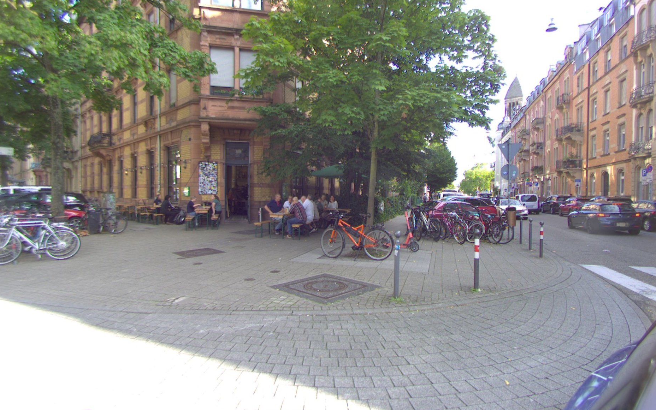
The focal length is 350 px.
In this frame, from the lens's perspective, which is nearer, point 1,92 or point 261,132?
point 1,92

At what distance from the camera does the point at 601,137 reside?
3164 cm

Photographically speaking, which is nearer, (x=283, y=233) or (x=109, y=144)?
(x=283, y=233)

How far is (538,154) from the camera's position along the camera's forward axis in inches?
2158

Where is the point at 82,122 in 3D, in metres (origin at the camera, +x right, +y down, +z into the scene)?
(-21.41, -6.96, 30.02)

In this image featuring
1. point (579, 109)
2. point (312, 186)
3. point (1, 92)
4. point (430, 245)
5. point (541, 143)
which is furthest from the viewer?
point (541, 143)

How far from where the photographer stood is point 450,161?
70.3 meters

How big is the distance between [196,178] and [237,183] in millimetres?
6758

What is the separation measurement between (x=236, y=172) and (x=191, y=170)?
7310mm

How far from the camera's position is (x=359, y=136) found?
15.0 meters

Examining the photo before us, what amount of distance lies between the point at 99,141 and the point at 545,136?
180ft

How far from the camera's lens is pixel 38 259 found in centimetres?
791

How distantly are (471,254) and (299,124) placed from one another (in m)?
6.27

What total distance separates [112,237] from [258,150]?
7.00m

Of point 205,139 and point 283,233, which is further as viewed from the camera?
point 205,139

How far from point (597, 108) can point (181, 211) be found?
3726 centimetres

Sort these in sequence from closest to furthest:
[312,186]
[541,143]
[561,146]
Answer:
[312,186]
[561,146]
[541,143]

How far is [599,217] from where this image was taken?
15560 mm

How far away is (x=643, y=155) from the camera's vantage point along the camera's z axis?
2410cm

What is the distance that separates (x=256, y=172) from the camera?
52.7 feet

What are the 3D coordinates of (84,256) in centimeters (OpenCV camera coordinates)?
(-574, 117, 815)

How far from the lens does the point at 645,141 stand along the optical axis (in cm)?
2483

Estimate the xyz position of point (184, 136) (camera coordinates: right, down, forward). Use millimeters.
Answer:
(-6660, -3060, 16018)
